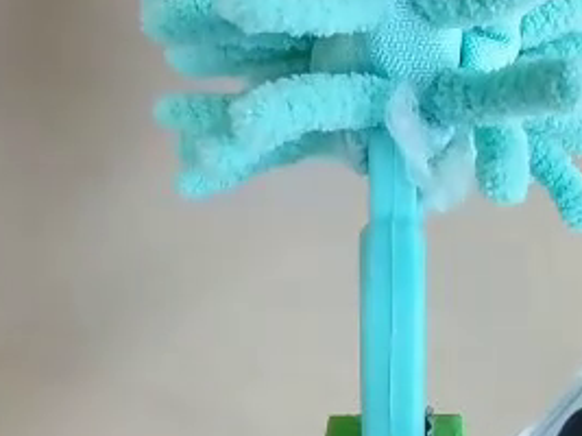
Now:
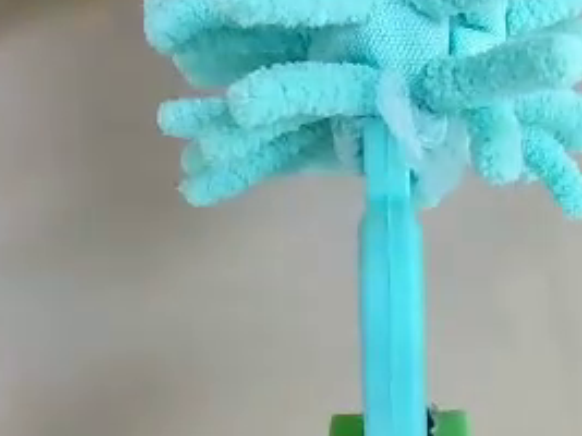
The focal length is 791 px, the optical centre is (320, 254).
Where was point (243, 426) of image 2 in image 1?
[242, 294]
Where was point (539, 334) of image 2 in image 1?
hidden
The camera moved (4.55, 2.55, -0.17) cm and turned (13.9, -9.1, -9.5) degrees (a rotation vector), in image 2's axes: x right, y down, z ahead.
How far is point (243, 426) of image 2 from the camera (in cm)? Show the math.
Same point in image 1: (242, 294)
Lens distortion: small
Without the rotation = (242, 294) rotated by (-13.9, 9.1, 9.5) degrees = (345, 488)
Disparity in x = 345 - 243 = 102 px
Pixels from centre = 345 - 320 = 25 px
Depth = (focal length * move right - pixels from centre * move ahead) / disparity = (791 * 4.55 - 25 * (-0.17)) / 102 = (3599.05 - (-4.25)) / 102 = 3603.3 / 102 = 35.3 cm
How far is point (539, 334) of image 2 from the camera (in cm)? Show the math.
Same point in image 1: hidden, so can't triangulate
Depth by eye ~ 39.6 cm
